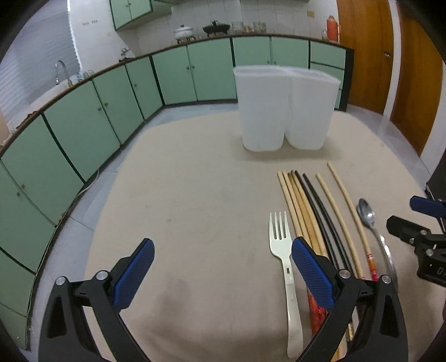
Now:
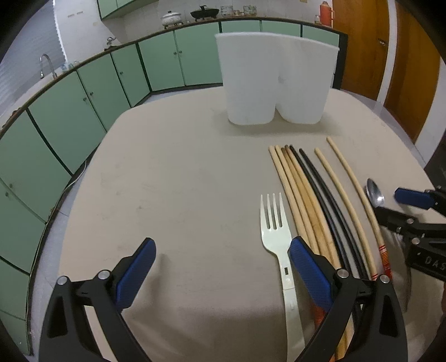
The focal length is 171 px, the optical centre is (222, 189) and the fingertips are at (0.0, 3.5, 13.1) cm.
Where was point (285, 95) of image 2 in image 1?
[292, 125]
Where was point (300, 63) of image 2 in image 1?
[305, 97]
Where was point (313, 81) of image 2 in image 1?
[316, 112]
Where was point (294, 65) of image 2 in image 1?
[300, 99]
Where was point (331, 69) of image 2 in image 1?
[335, 93]
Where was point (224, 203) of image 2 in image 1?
[240, 218]
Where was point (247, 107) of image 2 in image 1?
[260, 136]
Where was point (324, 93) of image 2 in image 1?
[327, 119]
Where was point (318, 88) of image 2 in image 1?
[321, 117]
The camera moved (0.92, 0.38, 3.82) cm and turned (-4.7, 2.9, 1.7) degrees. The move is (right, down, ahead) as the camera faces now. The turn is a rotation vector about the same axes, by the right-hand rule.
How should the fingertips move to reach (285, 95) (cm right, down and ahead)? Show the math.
In image 1: (292, 125)
Lens distortion: too large to triangulate
Estimated depth ≈ 18.8 cm
Right of the camera ≈ 8.1 cm
Down from the camera ≈ -12.2 cm
Offset = (right, down, depth) - fingertips = (8.1, -12.2, 18.8) - (0.0, 3.5, 13.1) = (8.1, -15.7, 5.7) cm
Between the fingers? no
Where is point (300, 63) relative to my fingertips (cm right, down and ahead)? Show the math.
In image 1: (305, 97)
Lens distortion: too large to triangulate
Estimated depth ≈ 14.1 cm
Right of the camera ≈ 8.9 cm
Down from the camera ≈ -14.4 cm
Offset = (right, down, depth) - fingertips = (8.9, -14.4, 14.1) - (0.0, 3.5, 13.1) = (8.9, -17.9, 1.0) cm
Between the fingers? no
